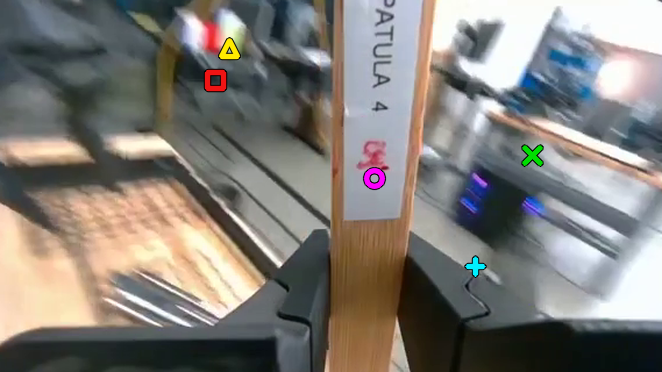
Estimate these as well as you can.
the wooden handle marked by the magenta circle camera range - 0.07 m
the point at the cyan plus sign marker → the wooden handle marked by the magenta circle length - 2.64 m
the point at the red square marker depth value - 3.87 m
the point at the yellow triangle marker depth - 2.33 m
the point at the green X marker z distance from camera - 3.15 m
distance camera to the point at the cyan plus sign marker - 2.48 m
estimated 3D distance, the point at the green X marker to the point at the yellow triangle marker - 2.54 m
